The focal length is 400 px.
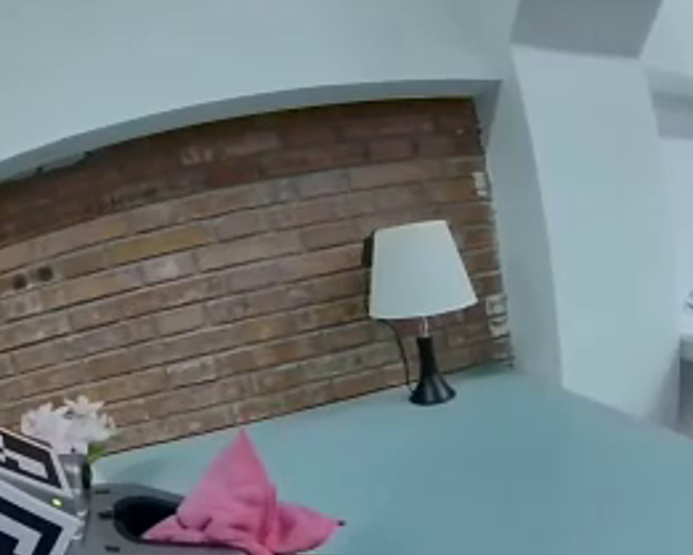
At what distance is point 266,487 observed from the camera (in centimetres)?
25.2

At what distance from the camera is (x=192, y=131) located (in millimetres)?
845

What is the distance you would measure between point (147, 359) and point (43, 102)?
566 mm

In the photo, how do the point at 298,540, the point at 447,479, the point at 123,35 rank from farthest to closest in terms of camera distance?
the point at 123,35 > the point at 447,479 > the point at 298,540

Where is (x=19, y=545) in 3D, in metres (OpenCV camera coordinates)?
(-0.156, 0.116, 0.130)

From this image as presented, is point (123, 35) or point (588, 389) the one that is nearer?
point (123, 35)

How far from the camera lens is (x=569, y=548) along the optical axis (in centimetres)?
30.6

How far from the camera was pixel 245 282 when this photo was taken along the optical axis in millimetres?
861

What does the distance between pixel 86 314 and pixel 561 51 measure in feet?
3.90

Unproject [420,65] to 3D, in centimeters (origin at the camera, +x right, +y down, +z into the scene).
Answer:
(14.9, -44.4, 80.3)

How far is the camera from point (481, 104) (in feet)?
3.05

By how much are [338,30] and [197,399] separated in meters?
0.83

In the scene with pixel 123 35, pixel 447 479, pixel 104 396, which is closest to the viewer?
pixel 447 479

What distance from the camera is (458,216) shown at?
0.96m

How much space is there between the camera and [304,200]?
889mm

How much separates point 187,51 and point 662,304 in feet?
3.90

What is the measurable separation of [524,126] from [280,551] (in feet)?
2.85

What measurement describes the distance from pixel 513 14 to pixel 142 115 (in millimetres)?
745

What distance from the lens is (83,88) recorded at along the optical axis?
683 millimetres

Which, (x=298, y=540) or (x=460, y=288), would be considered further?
(x=460, y=288)

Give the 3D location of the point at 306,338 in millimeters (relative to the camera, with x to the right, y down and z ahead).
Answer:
(-89, 134, 882)

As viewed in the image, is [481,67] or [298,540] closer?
[298,540]

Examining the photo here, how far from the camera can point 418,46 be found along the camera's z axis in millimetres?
803
